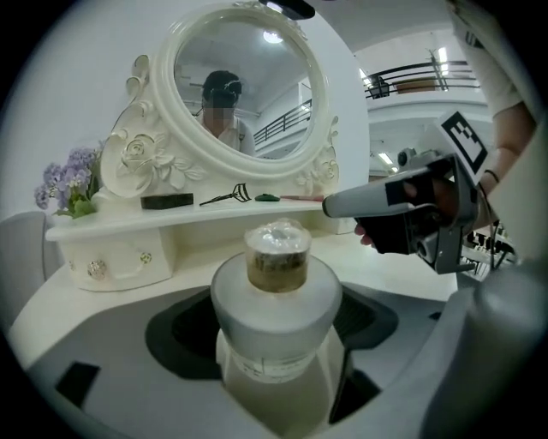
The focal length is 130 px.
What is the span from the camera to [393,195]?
0.08m

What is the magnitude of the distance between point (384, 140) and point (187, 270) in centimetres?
451.9

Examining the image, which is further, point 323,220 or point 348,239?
point 323,220

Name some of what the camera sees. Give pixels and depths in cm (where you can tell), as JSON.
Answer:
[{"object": "small clear cap", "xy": [277, 256]}, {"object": "shelf", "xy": [172, 219], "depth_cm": 11.8}, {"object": "round mirror", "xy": [244, 81]}, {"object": "jar", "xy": [276, 300]}]

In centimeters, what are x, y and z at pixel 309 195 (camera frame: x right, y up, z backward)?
(10.4, 7.2, -37.5)

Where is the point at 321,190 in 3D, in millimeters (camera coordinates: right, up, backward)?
(151, 94, -398)

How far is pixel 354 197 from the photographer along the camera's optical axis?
10.8 centimetres

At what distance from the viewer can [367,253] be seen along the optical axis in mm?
248

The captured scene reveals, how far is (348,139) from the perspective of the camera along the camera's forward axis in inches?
19.58

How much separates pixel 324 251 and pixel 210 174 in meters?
0.28

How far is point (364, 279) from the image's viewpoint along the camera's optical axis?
0.557 ft

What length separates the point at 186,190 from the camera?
0.716ft

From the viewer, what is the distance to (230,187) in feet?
0.86

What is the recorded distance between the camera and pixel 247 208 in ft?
0.58

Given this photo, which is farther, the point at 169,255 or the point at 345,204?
the point at 169,255

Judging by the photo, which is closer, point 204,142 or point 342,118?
point 204,142

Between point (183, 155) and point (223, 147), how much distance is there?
7.9 centimetres

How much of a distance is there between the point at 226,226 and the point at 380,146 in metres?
4.70
